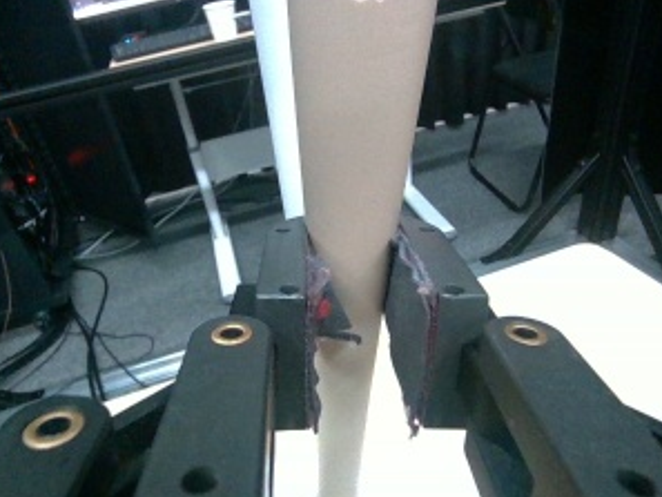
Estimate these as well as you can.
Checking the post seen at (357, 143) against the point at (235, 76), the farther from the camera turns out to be the point at (235, 76).
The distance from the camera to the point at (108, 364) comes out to 1.3 m.
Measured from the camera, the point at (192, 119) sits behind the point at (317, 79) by 1.7 m.
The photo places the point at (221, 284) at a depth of 1.5 m.
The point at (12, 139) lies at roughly 1.6 m from the camera.
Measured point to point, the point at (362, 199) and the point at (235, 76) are 1.8 m apart.
